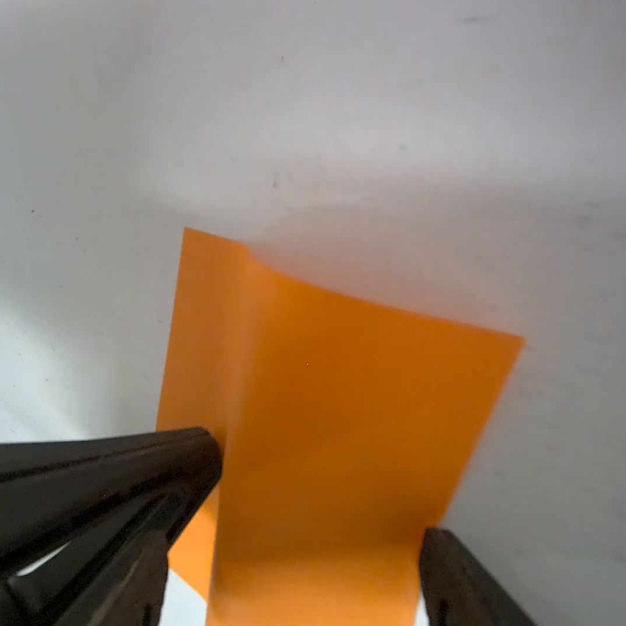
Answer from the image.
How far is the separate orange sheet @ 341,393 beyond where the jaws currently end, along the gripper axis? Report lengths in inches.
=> approx. 0.7 in
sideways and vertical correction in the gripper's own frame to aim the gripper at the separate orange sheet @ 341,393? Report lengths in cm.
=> 1.2 cm to the right, then 3.2 cm up
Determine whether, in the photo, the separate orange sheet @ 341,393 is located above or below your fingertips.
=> above
